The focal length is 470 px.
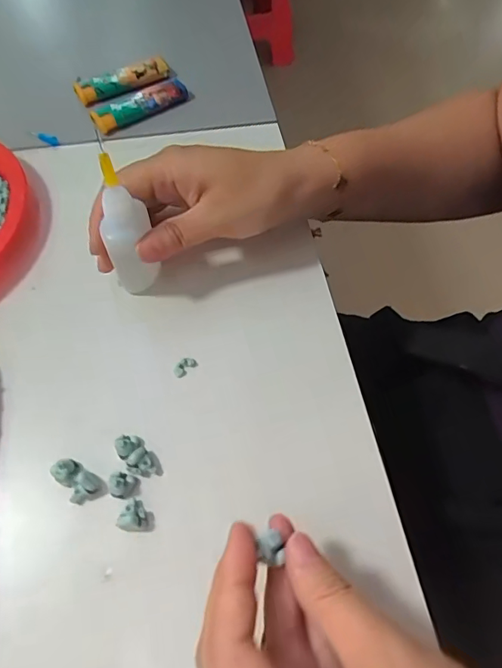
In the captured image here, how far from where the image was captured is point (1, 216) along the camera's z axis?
302mm

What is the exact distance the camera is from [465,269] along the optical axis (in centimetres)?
52.2

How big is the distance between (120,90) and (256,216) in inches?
8.37

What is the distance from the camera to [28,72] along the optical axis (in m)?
0.98

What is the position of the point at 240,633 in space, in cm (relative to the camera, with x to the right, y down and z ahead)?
(-0.3, 9.0, 14.2)

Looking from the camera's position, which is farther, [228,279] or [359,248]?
[359,248]

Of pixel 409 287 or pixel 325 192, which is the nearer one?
pixel 325 192

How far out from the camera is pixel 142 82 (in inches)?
15.64

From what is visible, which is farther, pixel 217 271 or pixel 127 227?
pixel 217 271

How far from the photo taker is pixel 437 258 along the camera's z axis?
519 mm

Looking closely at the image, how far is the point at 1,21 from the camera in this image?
0.80 metres

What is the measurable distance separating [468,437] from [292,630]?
230mm

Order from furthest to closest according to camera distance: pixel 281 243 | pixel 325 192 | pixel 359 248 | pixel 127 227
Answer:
pixel 359 248 → pixel 281 243 → pixel 325 192 → pixel 127 227

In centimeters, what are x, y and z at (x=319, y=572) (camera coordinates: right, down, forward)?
(2.3, 8.2, 16.1)

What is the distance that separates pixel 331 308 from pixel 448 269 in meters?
0.31

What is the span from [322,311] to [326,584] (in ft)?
0.50

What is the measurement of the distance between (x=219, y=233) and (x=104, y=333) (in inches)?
3.47

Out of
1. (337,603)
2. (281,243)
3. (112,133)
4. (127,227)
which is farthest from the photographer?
(112,133)

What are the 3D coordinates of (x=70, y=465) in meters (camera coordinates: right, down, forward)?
(-0.087, 0.064, 0.227)

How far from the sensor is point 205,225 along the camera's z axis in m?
0.26

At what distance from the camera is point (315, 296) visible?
0.921 feet

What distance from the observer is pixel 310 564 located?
0.538ft
